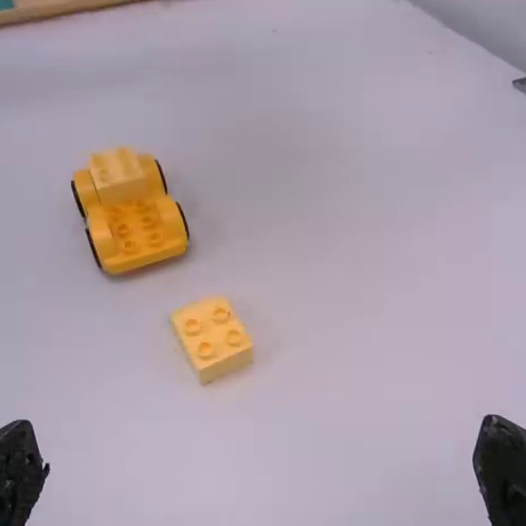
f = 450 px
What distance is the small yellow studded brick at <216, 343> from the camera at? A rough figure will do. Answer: That's 236 mm.
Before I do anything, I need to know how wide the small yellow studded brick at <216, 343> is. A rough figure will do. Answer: It measures about 32 mm.
